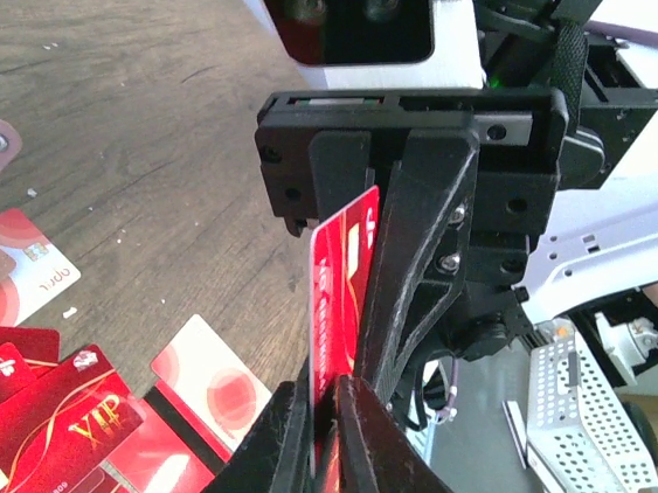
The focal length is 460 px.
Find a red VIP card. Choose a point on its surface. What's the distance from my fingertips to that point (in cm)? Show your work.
Where the fingertips would meet: at (324, 406), depth ≈ 9.5 cm
Red VIP card: at (19, 458), depth ≈ 21.1 cm
Forward = object depth - fingertip depth = 21.1 - 9.5 = 11.6 cm
Right of the fingertips ≈ -14.2 cm
Down from the fingertips ≈ 6.7 cm
Distance = √(forward² + right² + down²) = √(11.6² + (-14.2)² + 6.7²) = 19.5 cm
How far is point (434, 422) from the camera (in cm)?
48.1
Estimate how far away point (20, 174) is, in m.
0.274
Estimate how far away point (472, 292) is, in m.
0.395
